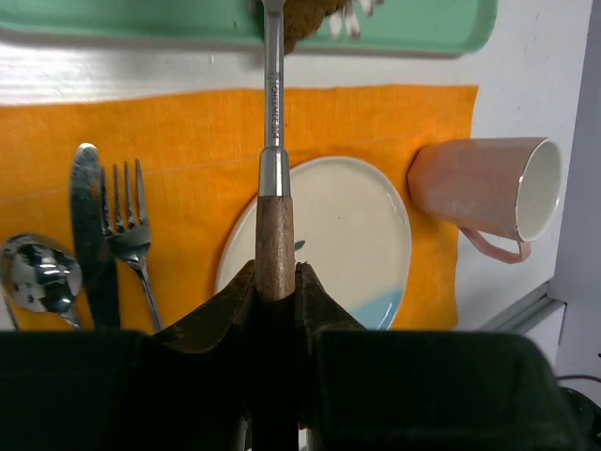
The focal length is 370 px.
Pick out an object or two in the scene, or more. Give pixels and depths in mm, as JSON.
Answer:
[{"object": "spatula", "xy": [273, 141], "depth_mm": 113}]

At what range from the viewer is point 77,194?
20.1cm

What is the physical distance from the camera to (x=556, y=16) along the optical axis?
47.7 cm

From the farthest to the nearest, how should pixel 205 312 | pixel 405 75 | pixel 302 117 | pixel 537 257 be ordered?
pixel 537 257 → pixel 405 75 → pixel 302 117 → pixel 205 312

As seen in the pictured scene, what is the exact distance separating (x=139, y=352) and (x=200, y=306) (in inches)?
2.58

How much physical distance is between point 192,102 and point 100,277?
11.8 centimetres

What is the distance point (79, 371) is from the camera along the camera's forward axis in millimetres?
32

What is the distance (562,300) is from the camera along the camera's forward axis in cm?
72.4

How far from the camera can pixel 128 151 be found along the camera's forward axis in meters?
0.211

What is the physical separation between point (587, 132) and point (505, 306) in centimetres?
31.6

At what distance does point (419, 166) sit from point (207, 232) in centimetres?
21.4

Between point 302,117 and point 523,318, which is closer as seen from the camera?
point 302,117

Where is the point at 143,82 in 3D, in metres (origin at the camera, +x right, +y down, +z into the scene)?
(-0.087, -0.085, 0.211)

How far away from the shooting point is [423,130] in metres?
0.359

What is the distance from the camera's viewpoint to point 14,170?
0.181 meters

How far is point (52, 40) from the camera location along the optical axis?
0.602 ft

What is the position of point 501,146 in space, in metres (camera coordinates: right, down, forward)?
(0.166, -0.066, 0.290)

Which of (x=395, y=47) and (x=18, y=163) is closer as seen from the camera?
(x=18, y=163)
